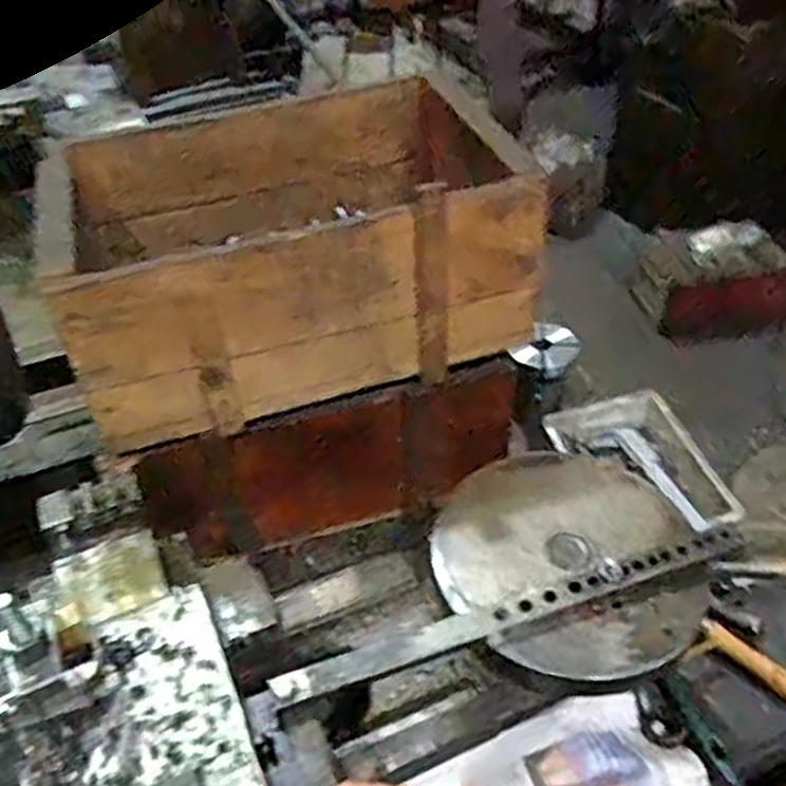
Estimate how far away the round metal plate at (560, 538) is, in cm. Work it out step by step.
Edges: (432, 568), (705, 568)
Real size ≈ 19.2 cm
Size in pixels = 705 − 432 = 273 px
Focal length ≈ 800 px
Distance from the camera = focal length × real size / size in pixels = 800 × 19.2 / 273 = 56.3 cm
